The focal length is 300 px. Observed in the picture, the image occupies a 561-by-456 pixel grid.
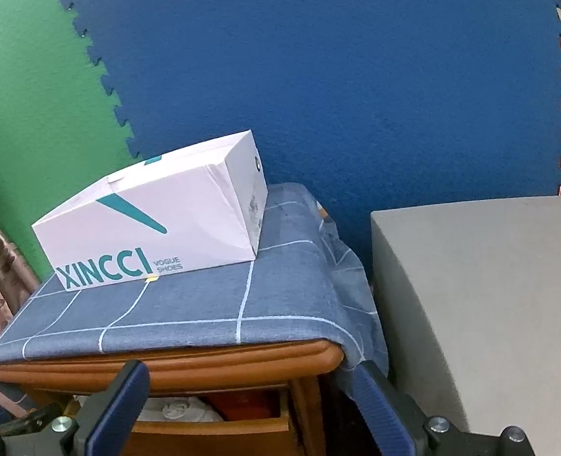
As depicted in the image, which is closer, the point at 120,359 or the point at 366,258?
the point at 120,359

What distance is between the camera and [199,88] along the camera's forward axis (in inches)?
18.97

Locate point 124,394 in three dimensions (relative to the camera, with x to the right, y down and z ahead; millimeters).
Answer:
(-49, 51, 74)

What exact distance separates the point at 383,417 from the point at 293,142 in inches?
19.26

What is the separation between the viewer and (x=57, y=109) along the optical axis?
486 millimetres

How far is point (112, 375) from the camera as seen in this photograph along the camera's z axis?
0.209 metres

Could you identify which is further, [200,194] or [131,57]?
[131,57]

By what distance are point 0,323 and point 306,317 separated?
81.8 centimetres

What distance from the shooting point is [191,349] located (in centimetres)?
21.0

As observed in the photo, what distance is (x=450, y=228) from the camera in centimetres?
35.9

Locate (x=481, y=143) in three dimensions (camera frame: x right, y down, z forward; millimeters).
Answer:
(396, -184, 479)

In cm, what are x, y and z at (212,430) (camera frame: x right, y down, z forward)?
(-6.4, 19.8, 23.9)

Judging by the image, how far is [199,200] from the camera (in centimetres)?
28.6

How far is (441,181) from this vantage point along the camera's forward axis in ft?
1.702

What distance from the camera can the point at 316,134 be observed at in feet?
1.668

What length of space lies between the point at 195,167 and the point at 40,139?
558 millimetres

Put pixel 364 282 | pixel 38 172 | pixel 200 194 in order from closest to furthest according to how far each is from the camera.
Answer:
1. pixel 200 194
2. pixel 364 282
3. pixel 38 172

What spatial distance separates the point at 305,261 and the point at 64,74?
2.034 feet

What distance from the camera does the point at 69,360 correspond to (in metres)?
0.215

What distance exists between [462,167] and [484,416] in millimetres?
490

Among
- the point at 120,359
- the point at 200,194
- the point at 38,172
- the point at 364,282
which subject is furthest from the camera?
the point at 38,172

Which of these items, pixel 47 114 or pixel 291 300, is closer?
pixel 291 300

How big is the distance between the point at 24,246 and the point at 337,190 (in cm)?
85.6
